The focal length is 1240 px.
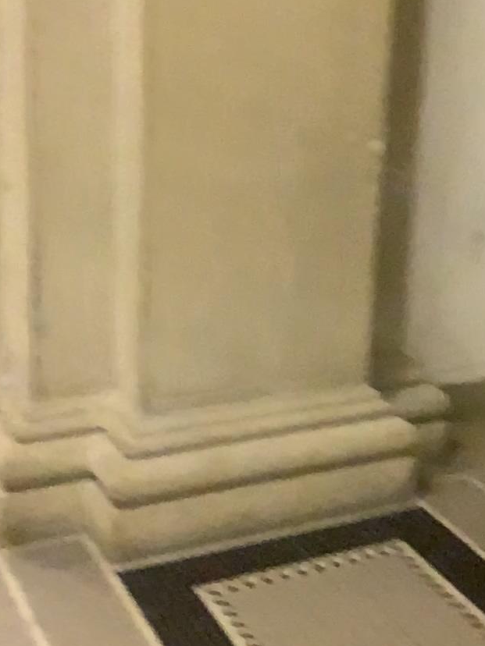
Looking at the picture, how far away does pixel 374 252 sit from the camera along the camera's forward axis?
2.67 metres

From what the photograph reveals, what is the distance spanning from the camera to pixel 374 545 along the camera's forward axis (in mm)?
2678

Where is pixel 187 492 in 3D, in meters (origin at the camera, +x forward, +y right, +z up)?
(2.59, -0.11, -0.35)

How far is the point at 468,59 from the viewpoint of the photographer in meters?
2.93

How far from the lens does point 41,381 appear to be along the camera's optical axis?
8.86 ft

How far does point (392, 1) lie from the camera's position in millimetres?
2480

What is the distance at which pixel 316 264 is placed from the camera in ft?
8.57

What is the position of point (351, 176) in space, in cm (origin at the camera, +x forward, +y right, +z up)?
(257, 23, 31)

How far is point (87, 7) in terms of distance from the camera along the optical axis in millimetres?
2394

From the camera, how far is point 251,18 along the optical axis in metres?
2.37

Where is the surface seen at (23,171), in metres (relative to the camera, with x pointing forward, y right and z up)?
(2.56, -0.44, 0.31)

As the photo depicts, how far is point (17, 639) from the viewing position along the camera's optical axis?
7.58 feet
